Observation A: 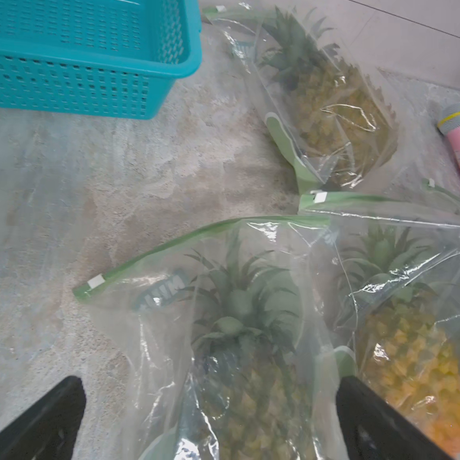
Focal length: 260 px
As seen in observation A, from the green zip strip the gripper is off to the right.
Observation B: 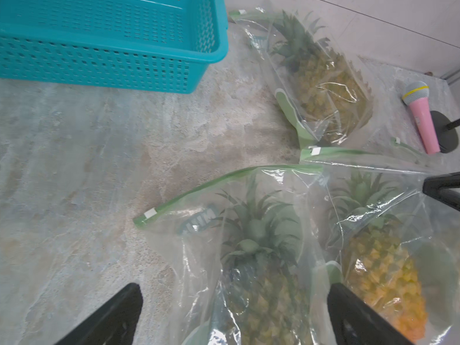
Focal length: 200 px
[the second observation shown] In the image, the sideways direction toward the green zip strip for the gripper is left.
